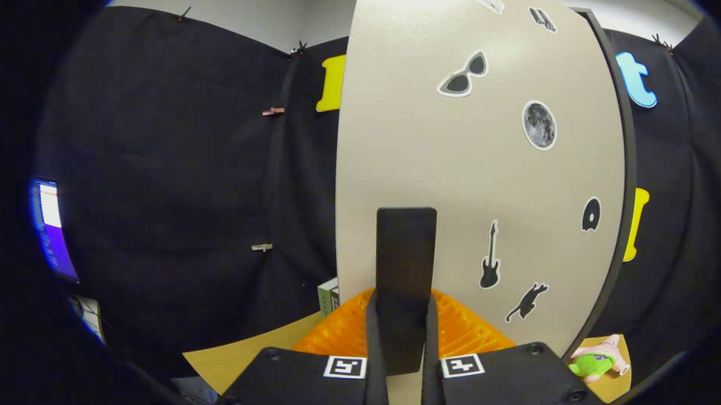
(1) i need the depth for the dark flat handle at (406, 266)
Roughly is fine.
Solution: About 12 cm.
(2) How far away from the viewer does the spot at pixel (290, 97) sit? Roughly is fine.
Solution: Looks like 108 cm.
(3) Is the guitar at (490, 261) at less than 30 cm from the camera? Reply YES or NO.
Solution: YES
(4) How far does the moon disc at (539, 125) lie from the point of view of this shot? Roughly is fine.
Solution: I'd say 13 cm.
(5) is the cabinet door at (444, 158) further away than 10 cm from cam
Reply YES or NO.
Solution: YES
(6) Straight-line distance, the spot at pixel (533, 79) to the cabinet door at (444, 158)? Roughly is fine.
Solution: I'd say 10 cm.
(7) Ranking the spot at pixel (305, 247) and the spot at pixel (487, 152) by distance from the camera, which comes out farther?
Solution: The spot at pixel (305, 247), by depth.
(8) Camera distance of the spot at pixel (435, 1)? Roughly is fine.
Solution: The spot at pixel (435, 1) sits about 13 cm away.
